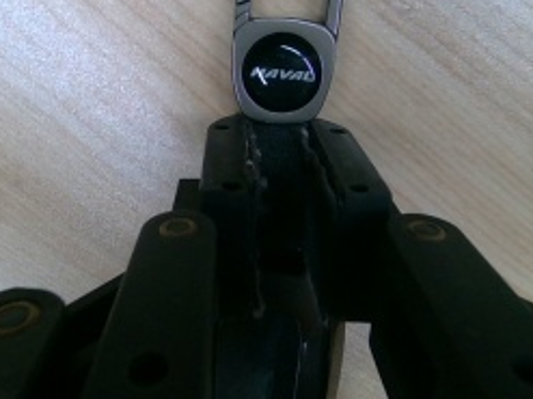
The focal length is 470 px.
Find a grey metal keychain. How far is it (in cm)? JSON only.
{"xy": [283, 48], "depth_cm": 7.9}
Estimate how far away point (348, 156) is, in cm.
7.9
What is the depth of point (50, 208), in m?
0.113
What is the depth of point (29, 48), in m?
0.102
